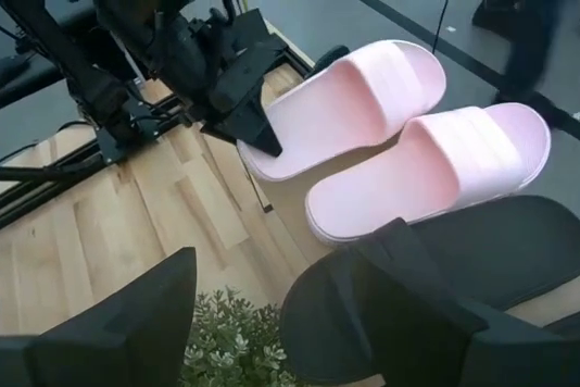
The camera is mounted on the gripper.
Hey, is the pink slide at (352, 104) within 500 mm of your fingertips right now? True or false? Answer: true
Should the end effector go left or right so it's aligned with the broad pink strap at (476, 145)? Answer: Right, no doubt.
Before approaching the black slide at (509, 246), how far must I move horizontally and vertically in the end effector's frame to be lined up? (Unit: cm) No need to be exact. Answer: The gripper should go 20 cm to the right and 8 cm down.
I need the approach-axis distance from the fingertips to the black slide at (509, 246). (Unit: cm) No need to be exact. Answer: I'd say 15 cm.
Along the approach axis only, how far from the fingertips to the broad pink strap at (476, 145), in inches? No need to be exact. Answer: That'd be 9 in.
